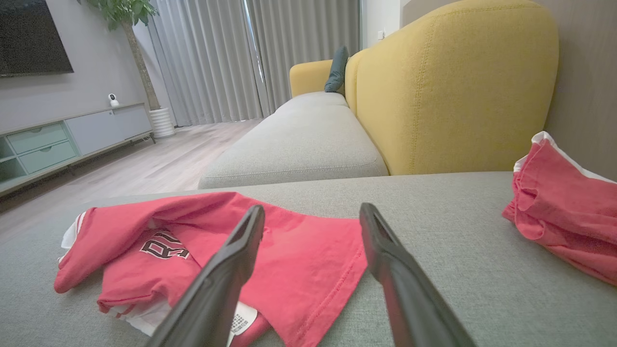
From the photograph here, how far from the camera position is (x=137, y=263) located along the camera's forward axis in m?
0.25

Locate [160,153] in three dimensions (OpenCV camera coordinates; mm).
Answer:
(-1550, -414, 2460)

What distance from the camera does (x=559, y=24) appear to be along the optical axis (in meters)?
0.46

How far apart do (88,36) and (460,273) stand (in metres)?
3.76

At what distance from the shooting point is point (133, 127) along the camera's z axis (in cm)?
262.8

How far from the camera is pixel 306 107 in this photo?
5.006 ft

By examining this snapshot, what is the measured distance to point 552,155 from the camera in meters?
0.27

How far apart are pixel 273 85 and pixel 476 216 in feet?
12.42

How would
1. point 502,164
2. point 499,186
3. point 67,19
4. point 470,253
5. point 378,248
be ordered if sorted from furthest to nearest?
point 67,19, point 502,164, point 499,186, point 470,253, point 378,248

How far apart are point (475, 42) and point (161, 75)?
4358mm

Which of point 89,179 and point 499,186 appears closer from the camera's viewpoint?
point 499,186

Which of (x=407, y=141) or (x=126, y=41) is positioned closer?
(x=407, y=141)

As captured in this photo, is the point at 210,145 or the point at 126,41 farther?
the point at 126,41

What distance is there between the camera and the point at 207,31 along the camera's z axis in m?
3.31

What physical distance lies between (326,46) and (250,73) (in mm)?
1175

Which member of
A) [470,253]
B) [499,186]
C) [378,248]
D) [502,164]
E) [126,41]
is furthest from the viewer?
[126,41]

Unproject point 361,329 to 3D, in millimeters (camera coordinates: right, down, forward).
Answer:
(42, 109, 187)

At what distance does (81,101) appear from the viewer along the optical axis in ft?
7.71

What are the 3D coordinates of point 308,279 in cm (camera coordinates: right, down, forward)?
(0.0, 8.1, 22.0)

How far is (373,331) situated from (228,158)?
2.164 feet

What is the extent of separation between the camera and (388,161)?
68.6 centimetres

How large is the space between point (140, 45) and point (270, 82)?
69.34 inches

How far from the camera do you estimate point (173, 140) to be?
2.96 m
